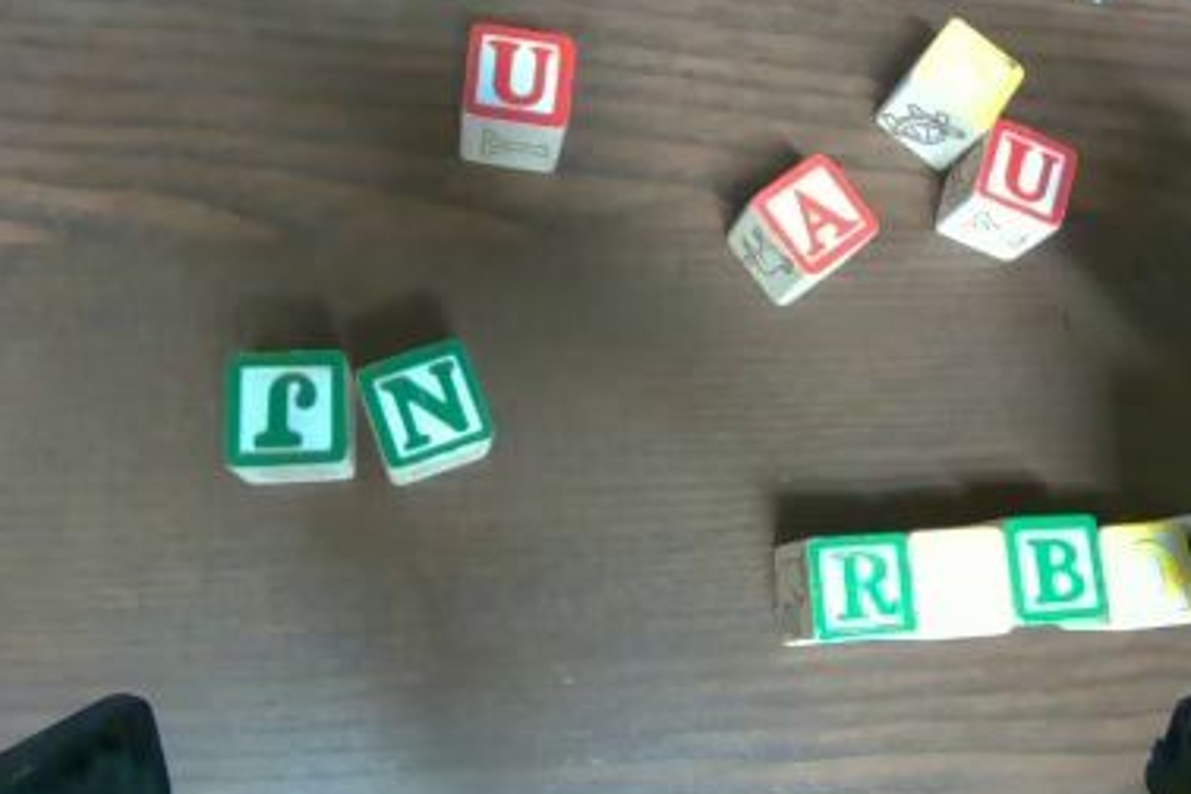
Question: Suppose the image is cut down the middle and the two halves trade places. Would the yellow block at pixel (968, 67) then sit in the left-hand half?
Answer: yes

Question: Which side of the green cube at pixel (288, 423) do I nudge, right or left, so it ends up closer to the middle of the image?
Answer: left

Question: To spot the green cube at pixel (288, 423) near the end of an edge-to-edge sweep of the photo, should the sweep begin at the left or right edge?
Answer: right

Question: Want the yellow block at pixel (968, 67) farther from the image centre? Push it from which side, right or left?
Answer: left

Question: Scrolling through this picture from its upper end, which of the green cube at pixel (288, 423) or the yellow block at pixel (968, 67) do you come across first?
Answer: the yellow block

